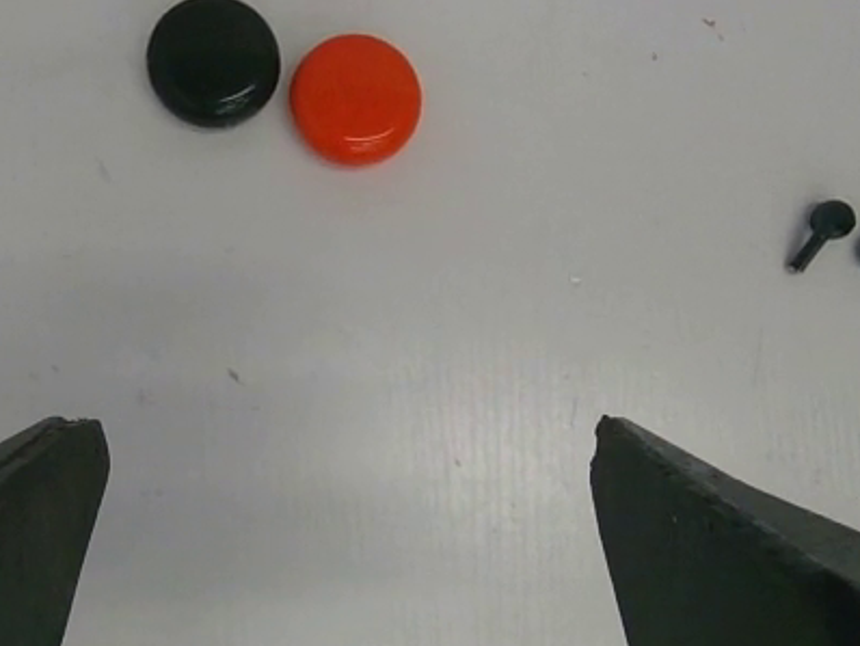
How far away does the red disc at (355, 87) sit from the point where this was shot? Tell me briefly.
The red disc at (355, 87) sits about 30.9 centimetres away.
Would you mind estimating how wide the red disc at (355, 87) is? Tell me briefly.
I'd put it at 4.8 centimetres.
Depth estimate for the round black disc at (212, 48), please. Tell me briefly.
It's roughly 30.6 centimetres from the lens.
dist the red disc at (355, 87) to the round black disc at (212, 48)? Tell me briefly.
Close to 5.3 centimetres.
